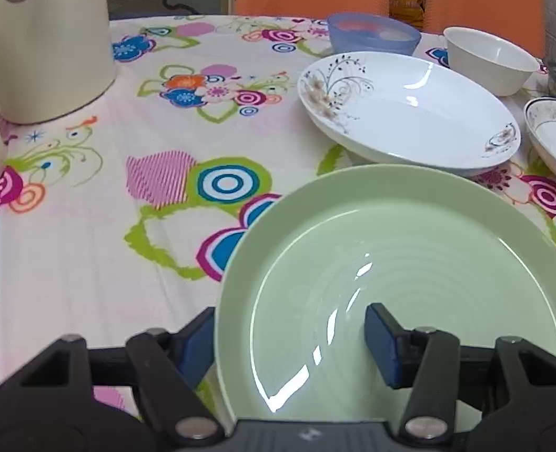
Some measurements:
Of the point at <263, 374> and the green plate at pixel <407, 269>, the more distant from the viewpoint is the green plate at pixel <407, 269>.
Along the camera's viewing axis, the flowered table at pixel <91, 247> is 211mm out.
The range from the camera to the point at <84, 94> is 316mm.
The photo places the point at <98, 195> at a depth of 241mm.
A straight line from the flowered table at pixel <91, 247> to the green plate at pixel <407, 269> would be 172mm long.
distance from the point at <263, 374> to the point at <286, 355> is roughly 12mm
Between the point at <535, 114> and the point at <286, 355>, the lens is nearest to the point at <286, 355>.
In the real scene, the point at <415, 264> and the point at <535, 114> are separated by 260mm, point to point.
